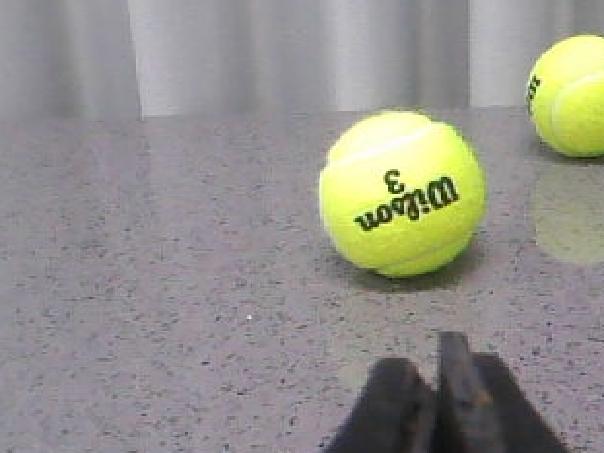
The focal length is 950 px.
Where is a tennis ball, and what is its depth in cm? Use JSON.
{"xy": [402, 191], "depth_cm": 36.4}
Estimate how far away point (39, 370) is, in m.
0.335
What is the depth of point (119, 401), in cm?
31.2
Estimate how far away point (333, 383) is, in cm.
31.9
